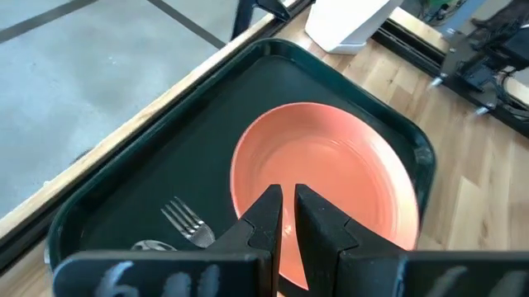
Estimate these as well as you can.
| horizontal and vertical fingertip correction for the fork | left 10.1 cm, down 12.3 cm |
| the fork depth along approach from fingertips | 15.9 cm |
